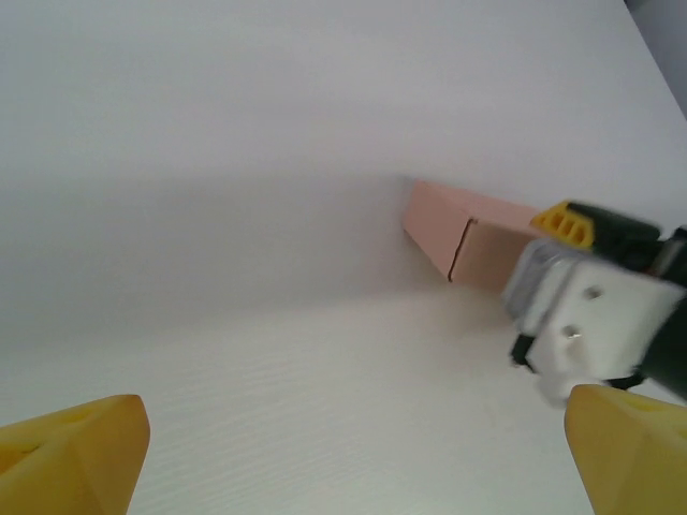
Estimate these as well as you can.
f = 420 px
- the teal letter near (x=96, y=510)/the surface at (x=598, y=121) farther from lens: Not visible
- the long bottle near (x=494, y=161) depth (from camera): Not visible
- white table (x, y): (x=269, y=355)
